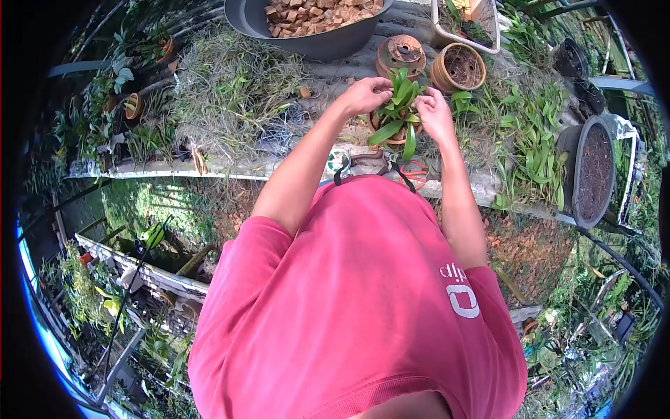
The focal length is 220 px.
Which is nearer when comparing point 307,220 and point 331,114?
point 331,114

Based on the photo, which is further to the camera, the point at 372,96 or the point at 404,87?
the point at 404,87

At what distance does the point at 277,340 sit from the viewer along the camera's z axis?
0.523 feet

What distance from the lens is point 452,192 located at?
384mm

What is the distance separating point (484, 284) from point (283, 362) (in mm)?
300

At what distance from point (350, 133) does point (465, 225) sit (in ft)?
1.585

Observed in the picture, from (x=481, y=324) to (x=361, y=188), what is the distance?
0.298m

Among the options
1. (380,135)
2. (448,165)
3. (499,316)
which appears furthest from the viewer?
(380,135)

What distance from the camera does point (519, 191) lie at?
685 millimetres

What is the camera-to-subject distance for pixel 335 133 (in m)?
0.362

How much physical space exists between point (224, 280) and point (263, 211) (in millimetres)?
120

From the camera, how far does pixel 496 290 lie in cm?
27.6

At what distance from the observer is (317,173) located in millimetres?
363

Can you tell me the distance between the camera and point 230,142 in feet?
1.909

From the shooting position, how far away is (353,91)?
1.183ft

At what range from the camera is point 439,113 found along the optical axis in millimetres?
381

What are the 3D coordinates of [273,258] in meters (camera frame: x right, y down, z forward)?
(-0.096, 0.056, 0.262)

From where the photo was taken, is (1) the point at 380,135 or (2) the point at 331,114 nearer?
(2) the point at 331,114

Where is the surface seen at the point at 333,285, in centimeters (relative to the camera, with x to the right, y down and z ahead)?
(-1.3, 7.0, 20.5)

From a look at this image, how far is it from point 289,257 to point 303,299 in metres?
0.093

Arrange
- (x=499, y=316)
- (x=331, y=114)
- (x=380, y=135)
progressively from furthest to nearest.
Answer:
(x=380, y=135)
(x=331, y=114)
(x=499, y=316)

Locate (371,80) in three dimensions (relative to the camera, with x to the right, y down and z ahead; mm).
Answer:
(48, -272, 374)

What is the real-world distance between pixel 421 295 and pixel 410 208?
176 millimetres
